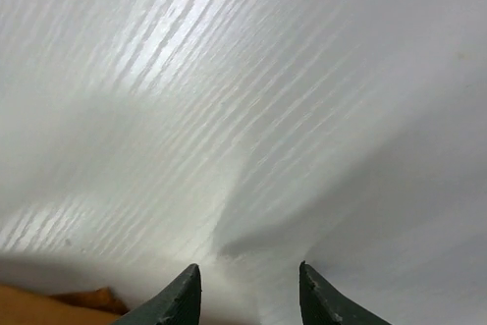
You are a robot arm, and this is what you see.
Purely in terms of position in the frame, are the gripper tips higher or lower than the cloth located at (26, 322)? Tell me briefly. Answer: In the frame, the gripper tips appear higher than the cloth located at (26, 322).
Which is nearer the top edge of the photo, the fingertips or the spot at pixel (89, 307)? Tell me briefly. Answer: The fingertips are closer to the top edge than the spot at pixel (89, 307).
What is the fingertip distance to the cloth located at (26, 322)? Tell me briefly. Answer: Measured at the fingertips, my distance to the cloth located at (26, 322) is 0.109 metres.
